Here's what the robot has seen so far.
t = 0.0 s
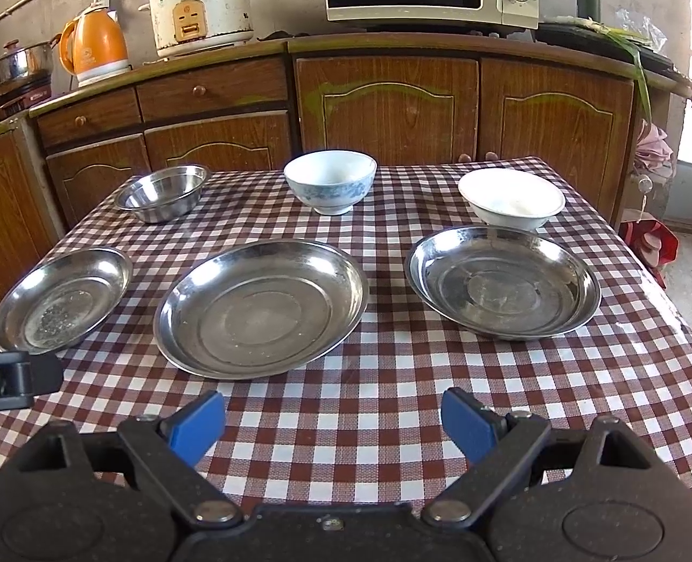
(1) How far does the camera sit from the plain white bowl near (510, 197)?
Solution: Maybe 21.0 inches.
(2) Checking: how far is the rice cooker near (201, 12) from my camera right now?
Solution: Approximately 29.7 inches.
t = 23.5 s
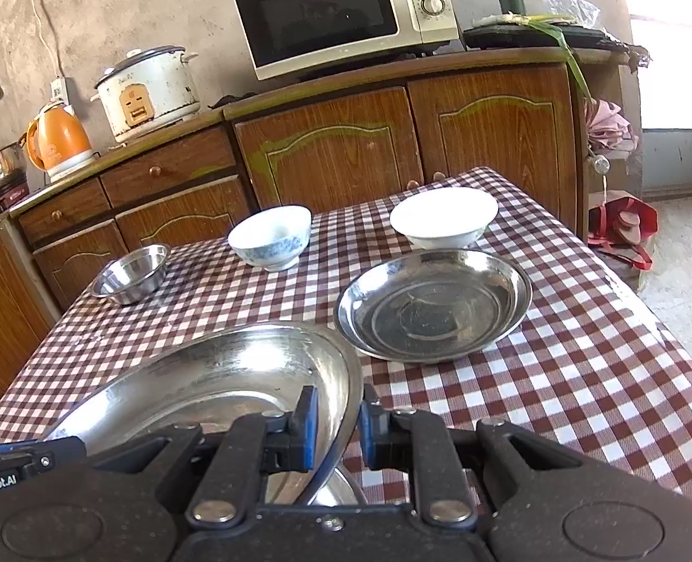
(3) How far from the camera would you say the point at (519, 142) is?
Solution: 30.5 inches, roughly.
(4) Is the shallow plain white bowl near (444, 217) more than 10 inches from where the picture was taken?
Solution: Yes
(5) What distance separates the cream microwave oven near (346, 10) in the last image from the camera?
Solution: Roughly 28.3 inches.
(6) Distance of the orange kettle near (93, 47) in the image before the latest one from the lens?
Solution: It's roughly 31.5 inches from the lens.
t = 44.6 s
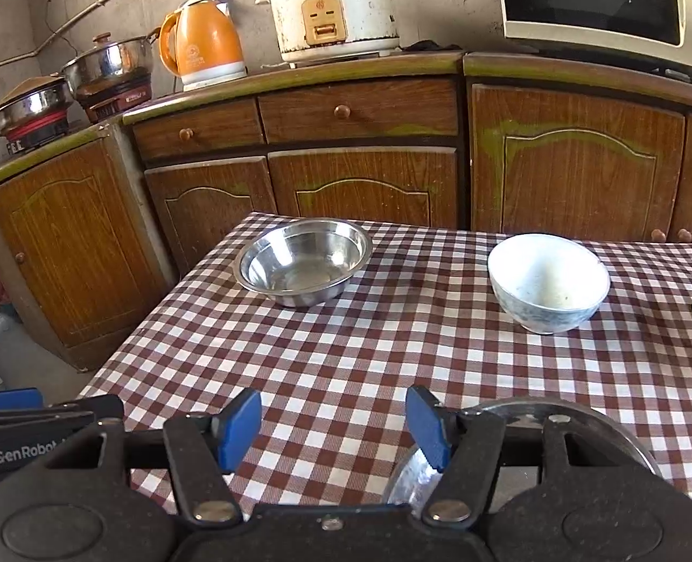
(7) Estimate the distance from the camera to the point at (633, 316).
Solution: It's roughly 14.5 inches from the lens.
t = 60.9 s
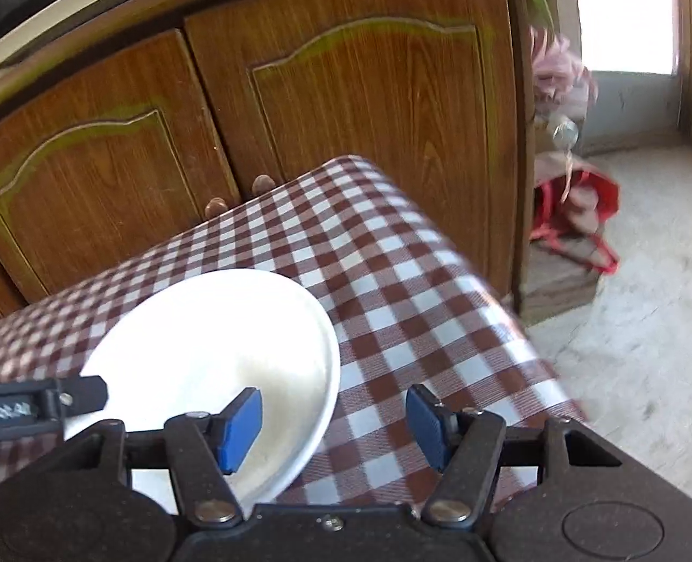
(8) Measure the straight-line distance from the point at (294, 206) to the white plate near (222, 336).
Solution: Roughly 7.2 inches.
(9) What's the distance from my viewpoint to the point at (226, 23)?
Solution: The camera is 12.6 inches from the point at (226, 23).
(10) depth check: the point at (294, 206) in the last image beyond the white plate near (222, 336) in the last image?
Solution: Yes
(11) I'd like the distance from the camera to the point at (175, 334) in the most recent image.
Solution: 8.0 inches.
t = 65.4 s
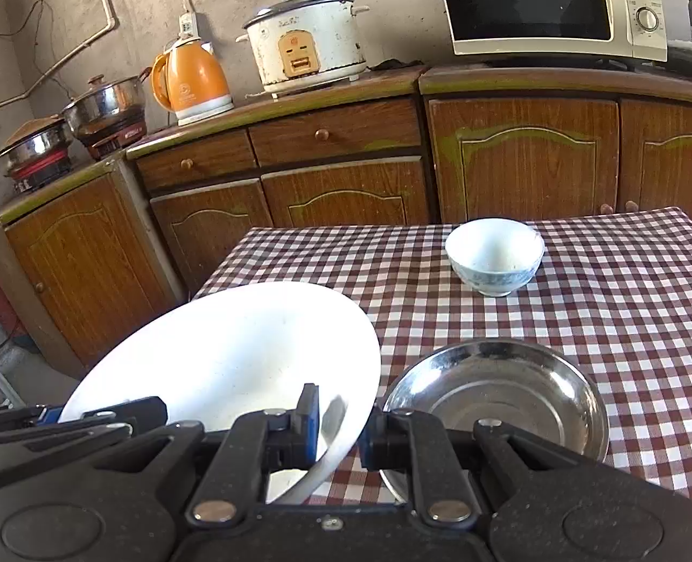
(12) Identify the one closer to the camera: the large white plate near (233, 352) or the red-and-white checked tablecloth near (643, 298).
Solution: I'd say the large white plate.
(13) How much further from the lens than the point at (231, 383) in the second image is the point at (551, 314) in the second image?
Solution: By about 7.2 inches.
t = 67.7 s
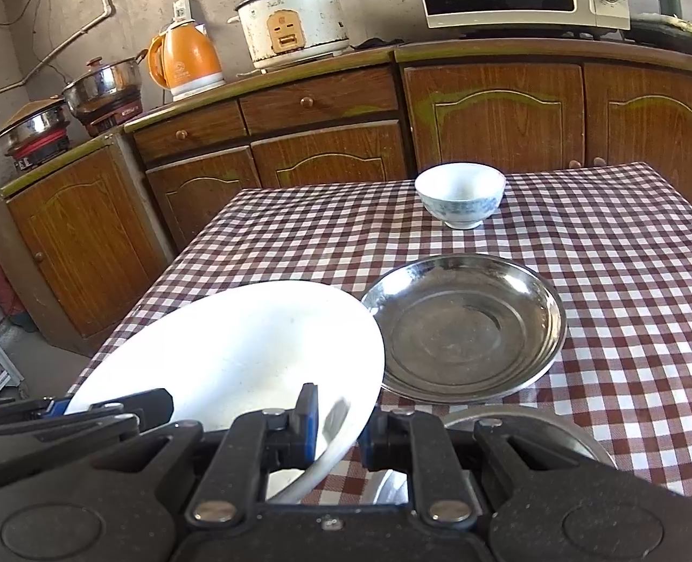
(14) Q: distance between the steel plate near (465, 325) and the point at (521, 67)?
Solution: I'd say 22.3 inches.
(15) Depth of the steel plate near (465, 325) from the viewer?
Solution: Roughly 15.4 inches from the viewpoint.
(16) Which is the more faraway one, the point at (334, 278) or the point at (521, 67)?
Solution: It's the point at (521, 67).
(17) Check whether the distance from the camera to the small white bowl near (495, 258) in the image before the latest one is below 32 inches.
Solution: Yes
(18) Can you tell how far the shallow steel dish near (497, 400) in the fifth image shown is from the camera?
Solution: About 14.1 inches from the camera.
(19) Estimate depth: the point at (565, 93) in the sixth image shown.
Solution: About 25.2 inches.
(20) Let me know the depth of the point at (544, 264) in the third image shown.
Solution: Its depth is about 16.0 inches.
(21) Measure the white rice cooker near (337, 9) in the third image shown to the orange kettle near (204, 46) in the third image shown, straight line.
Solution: About 13.3 inches apart.
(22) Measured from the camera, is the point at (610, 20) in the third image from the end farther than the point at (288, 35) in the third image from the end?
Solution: Yes
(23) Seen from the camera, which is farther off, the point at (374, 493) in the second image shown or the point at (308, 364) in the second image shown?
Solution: The point at (374, 493) in the second image shown is the farther one.
